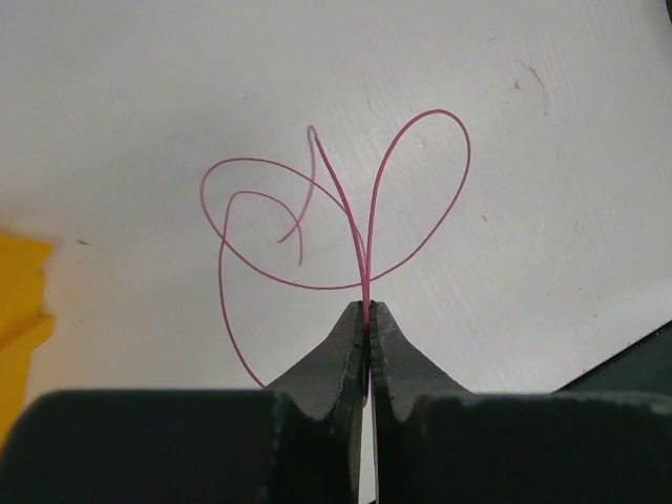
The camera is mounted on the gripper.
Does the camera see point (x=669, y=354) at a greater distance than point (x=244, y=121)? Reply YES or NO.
YES

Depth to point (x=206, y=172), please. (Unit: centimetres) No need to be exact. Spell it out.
twenty-nine centimetres

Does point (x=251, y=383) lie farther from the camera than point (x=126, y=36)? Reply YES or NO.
YES

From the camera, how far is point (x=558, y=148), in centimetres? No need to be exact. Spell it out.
thirty-two centimetres

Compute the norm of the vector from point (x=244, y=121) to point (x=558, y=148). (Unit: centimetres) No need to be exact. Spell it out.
twenty-two centimetres

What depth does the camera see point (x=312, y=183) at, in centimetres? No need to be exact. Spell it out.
thirty centimetres

